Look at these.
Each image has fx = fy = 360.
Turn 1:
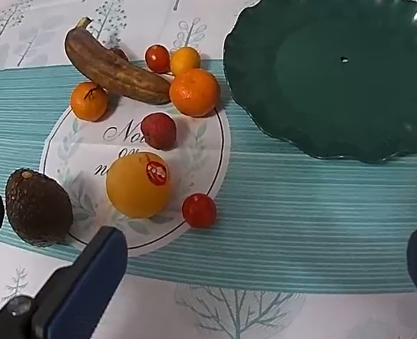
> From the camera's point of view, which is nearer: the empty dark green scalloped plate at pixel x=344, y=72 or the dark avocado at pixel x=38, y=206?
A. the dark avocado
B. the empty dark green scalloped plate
A.
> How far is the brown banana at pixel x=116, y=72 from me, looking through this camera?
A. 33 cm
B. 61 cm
A.
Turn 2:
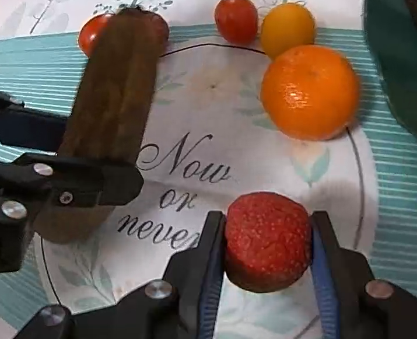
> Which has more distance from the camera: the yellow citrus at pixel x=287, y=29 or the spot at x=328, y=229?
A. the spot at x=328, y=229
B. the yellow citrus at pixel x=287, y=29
B.
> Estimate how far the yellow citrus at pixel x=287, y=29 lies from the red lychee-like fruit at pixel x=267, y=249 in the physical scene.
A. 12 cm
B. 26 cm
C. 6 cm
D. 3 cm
A.
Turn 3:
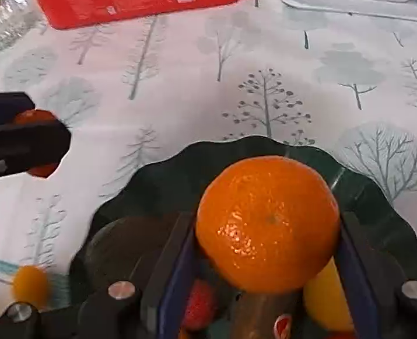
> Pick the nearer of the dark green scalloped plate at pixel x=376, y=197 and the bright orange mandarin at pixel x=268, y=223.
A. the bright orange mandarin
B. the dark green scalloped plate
A.
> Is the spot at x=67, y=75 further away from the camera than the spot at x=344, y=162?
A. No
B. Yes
B.
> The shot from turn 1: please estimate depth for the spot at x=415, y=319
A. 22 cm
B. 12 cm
A.
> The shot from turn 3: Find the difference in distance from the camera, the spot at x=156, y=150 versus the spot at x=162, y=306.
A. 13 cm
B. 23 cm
B.
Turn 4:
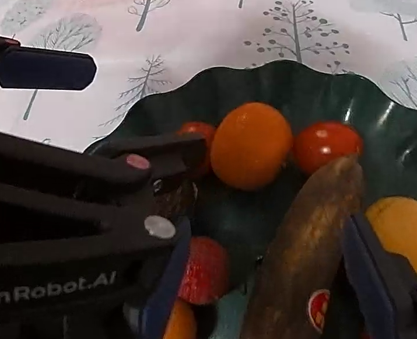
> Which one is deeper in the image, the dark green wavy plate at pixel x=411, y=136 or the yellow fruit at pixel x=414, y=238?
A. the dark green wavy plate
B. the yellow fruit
A.
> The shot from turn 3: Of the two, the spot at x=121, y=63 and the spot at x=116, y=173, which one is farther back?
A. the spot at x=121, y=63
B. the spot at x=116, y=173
A.
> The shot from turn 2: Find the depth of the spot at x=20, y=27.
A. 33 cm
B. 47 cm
A.
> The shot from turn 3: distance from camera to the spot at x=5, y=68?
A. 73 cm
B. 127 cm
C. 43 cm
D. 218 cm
C.
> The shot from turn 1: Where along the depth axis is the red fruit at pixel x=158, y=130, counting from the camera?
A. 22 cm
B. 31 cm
B.
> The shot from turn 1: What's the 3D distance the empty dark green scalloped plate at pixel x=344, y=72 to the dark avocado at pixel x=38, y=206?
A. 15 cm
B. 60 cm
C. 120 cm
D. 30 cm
D.
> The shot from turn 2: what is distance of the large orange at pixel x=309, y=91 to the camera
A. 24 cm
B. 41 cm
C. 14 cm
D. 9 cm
C.
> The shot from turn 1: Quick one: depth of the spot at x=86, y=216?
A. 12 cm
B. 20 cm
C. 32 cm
C.
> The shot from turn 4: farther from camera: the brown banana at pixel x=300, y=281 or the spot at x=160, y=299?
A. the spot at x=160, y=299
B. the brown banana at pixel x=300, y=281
B.
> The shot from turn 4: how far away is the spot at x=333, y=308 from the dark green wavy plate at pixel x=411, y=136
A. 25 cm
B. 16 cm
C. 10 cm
C.
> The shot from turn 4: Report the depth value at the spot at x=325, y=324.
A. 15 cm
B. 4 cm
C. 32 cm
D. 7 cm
A.
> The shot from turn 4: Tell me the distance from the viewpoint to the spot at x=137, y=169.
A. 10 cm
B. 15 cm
A.
